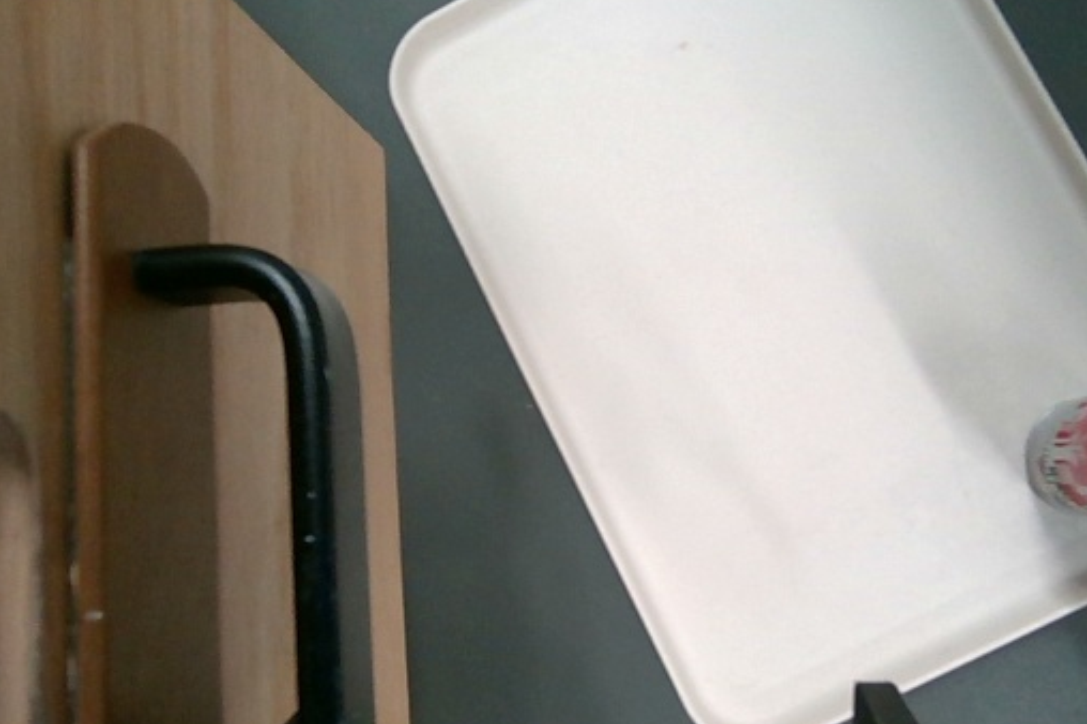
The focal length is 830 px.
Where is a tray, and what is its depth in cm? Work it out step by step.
Pixel: (799, 247)
Edge pixels: (542, 407), (1076, 150)
Apparent size = √((1076 - 542)² + (407 - 150)²) = 593 px
Real size ≈ 27.3 cm
Distance from the camera = focal length · real size / apparent size = 830 · 27.3 / 593 = 38.2 cm
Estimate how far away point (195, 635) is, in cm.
14.7
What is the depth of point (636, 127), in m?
0.400
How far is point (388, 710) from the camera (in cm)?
25.0
